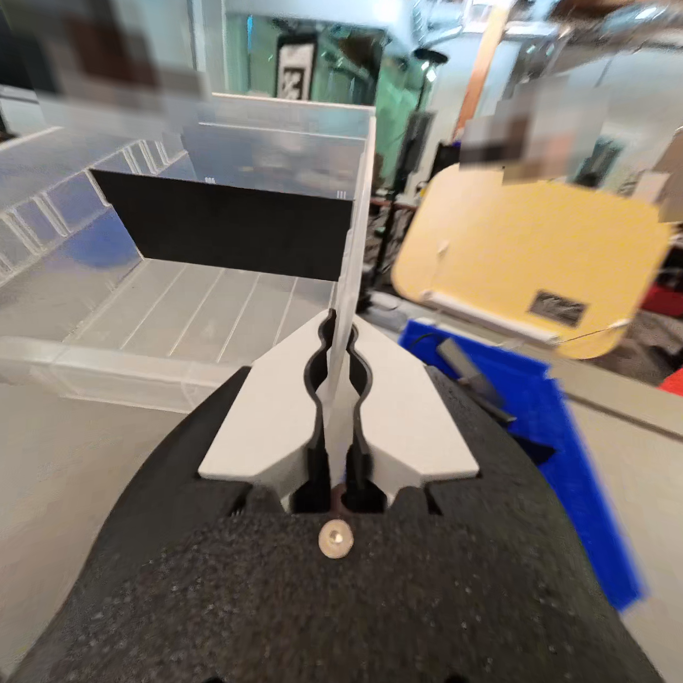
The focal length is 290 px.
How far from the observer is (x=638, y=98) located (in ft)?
14.53

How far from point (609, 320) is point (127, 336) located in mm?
581

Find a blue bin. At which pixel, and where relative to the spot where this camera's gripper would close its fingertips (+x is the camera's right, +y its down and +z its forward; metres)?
[547, 414], offset (0.259, 0.106, 0.208)

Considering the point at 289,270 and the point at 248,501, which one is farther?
the point at 289,270

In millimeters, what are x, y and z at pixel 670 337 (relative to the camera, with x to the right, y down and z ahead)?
(3155, -43, 2752)

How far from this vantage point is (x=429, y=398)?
0.08 meters

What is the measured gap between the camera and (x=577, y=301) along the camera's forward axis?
423 mm

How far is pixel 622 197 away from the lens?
40.9cm

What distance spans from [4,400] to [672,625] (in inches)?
28.54

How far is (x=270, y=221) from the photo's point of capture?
221 mm

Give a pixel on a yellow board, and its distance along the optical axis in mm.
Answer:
(524, 258), 445 mm

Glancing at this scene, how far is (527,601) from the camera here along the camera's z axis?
0.04 m

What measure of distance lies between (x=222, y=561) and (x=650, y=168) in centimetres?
745.7

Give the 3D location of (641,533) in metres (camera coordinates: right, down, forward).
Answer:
(0.348, 0.222, 0.333)

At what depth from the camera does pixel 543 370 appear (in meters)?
0.41

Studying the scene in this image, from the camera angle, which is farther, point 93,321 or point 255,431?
point 93,321

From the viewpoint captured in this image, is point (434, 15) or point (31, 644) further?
point (434, 15)

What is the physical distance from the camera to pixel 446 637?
40 millimetres

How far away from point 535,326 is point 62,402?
0.64m
